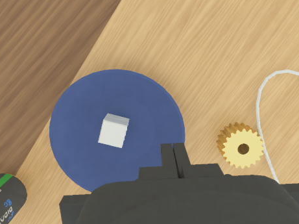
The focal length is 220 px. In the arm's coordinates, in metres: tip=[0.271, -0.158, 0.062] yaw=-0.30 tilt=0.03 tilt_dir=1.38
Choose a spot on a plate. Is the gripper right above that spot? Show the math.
Plate: at (88, 116)
Going straight down, the gripper lands at: (163, 106)
Error right in the picture ~ -0.086 m
Error up in the picture ~ -0.009 m
Picture right, in the arm's axes = (cos(yaw), sin(yaw)) = (cos(-0.30), sin(-0.30)) = (0.955, -0.296)
Picture up, in the arm's axes = (-sin(yaw), cos(yaw)) = (0.296, 0.955)
Move = error right * picture right + error up * picture up = -0.086 * (0.955, -0.296) + (-0.009) * (0.296, 0.955) = (-0.085, 0.017) m
Target = tip + move = (0.271, -0.158) + (-0.085, 0.017) = (0.186, -0.141) m
Distance to move = sqrt((-0.085)**2 + 0.017**2) = 0.087 m
Lined up (within 0.02 m)? 0.087 >= 0.02, so no
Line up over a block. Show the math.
Block: at (113, 130)
Going straight down, the gripper lands at: (163, 106)
Error right in the picture ~ -0.054 m
Error up in the picture ~ -0.020 m
Picture right, in the arm's axes = (cos(yaw), sin(yaw)) = (cos(-0.30), sin(-0.30)) = (0.955, -0.296)
Picture up, in the arm's axes = (-sin(yaw), cos(yaw)) = (0.296, 0.955)
Move = error right * picture right + error up * picture up = -0.054 * (0.955, -0.296) + (-0.020) * (0.296, 0.955) = (-0.057, -0.003) m
Target = tip + move = (0.271, -0.158) + (-0.057, -0.003) = (0.214, -0.161) m
Distance to move = sqrt((-0.057)**2 + (-0.003)**2) = 0.057 m
Lined up before the move (within 0.02 m)? 0.057 >= 0.02, so no
